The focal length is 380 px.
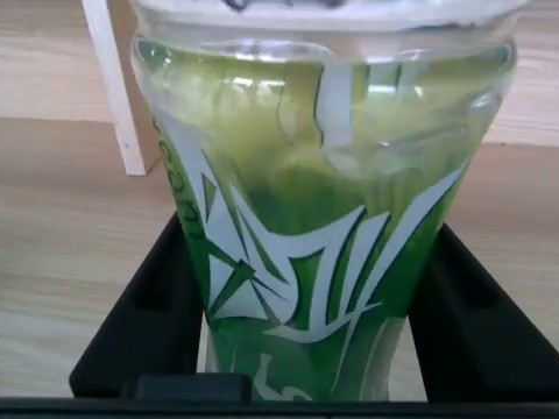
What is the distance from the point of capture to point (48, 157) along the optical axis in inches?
14.28

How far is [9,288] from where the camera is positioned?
23.7 centimetres

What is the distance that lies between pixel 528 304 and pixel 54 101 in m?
0.48

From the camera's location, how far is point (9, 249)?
0.27 metres

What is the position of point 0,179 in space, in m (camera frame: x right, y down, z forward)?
(-0.252, -0.027, 0.337)

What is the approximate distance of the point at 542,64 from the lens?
34.0 cm

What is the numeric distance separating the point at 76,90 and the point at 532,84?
0.46 metres

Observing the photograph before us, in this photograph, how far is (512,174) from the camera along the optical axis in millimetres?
331

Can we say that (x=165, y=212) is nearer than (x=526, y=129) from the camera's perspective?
Yes

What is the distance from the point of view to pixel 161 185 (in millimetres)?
324

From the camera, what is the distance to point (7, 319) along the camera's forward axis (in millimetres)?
218

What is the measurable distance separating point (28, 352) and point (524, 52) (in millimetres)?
435

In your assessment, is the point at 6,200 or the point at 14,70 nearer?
the point at 6,200

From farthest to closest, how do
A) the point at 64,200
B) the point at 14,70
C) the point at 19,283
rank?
the point at 14,70, the point at 64,200, the point at 19,283

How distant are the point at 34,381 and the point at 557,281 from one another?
0.30 meters

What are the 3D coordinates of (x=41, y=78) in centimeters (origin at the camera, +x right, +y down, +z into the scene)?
(-26.0, -14.3, 40.7)

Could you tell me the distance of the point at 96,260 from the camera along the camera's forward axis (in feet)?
0.84
